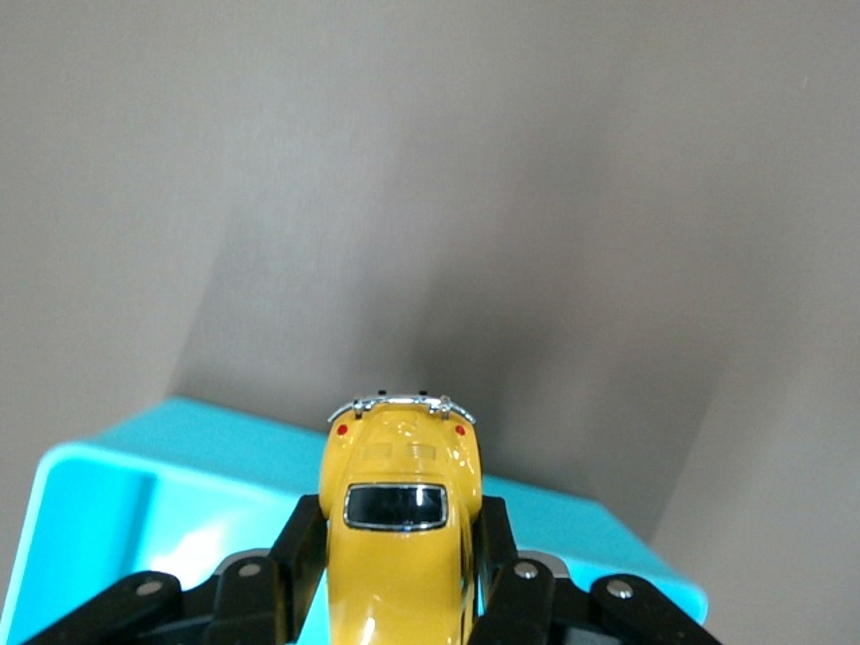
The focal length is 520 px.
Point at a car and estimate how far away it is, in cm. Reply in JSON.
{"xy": [402, 524], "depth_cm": 12.6}
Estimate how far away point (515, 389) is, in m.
0.333
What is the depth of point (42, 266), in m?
0.287
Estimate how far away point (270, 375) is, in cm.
31.2
